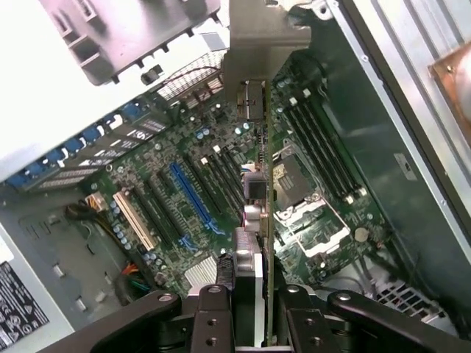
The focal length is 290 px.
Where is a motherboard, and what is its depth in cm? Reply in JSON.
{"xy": [172, 198], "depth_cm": 38.5}
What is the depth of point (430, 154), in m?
0.237
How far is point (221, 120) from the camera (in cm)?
38.0
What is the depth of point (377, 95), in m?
0.236
